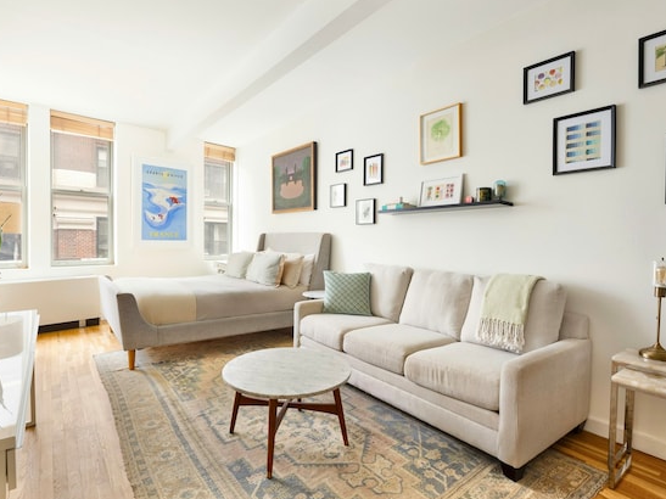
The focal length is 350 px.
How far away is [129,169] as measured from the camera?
4.60 m

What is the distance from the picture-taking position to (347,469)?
1.69 meters

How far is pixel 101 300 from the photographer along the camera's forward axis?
378 cm

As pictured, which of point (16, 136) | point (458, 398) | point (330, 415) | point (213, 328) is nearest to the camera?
point (458, 398)

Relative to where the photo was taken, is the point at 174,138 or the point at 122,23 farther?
the point at 174,138

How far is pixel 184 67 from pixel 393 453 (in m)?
3.42

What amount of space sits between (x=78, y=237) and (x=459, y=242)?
4.48 m

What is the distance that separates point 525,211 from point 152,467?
2594 mm

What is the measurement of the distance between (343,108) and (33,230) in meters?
3.80

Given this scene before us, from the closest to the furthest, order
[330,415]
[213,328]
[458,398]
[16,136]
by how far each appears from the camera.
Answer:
[458,398] < [330,415] < [213,328] < [16,136]

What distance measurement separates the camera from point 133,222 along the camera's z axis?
4.62 metres

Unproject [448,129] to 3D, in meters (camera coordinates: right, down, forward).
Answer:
(0.89, -0.93, 2.80)

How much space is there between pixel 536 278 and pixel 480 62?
62.0 inches

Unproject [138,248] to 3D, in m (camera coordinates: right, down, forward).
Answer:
(-2.65, -0.01, 4.66)

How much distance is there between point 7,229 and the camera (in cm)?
380

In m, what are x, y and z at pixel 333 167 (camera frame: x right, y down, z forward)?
(-0.01, -0.90, 3.89)

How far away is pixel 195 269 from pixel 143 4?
3.60 metres

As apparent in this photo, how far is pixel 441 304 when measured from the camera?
2.56 metres

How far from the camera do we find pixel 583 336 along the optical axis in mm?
2087

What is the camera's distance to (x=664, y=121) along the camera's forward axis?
1.89 metres

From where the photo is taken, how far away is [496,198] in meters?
2.41

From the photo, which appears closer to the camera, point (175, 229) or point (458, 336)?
point (458, 336)

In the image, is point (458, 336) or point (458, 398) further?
point (458, 336)
